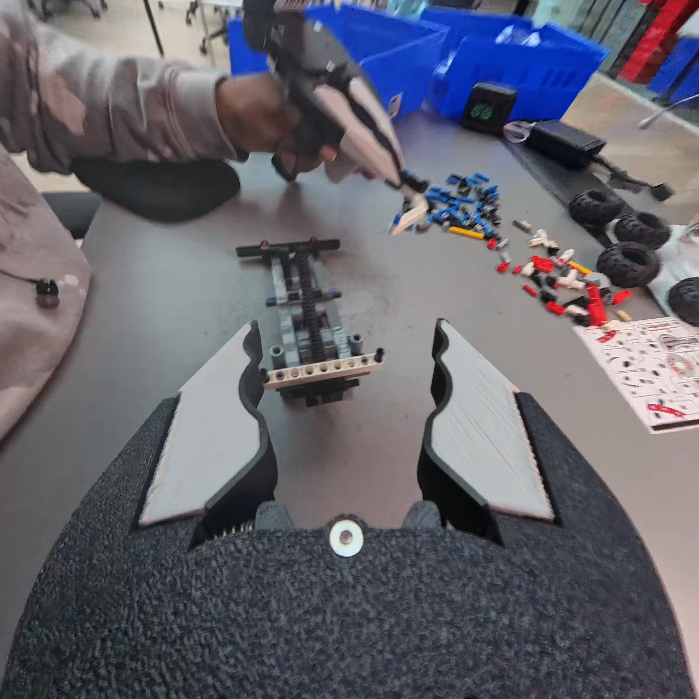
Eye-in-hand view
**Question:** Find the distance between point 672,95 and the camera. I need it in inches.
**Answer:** Looks like 123.1 inches.

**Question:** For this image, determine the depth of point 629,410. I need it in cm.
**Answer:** Approximately 23.8 centimetres.

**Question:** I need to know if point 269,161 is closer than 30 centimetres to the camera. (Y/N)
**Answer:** N.

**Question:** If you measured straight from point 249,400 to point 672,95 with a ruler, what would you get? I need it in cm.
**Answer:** Best guess: 536.1 centimetres.

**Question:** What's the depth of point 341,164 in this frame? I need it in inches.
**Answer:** About 11.0 inches.

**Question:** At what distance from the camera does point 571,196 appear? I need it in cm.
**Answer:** The camera is 42.6 centimetres from point 571,196.

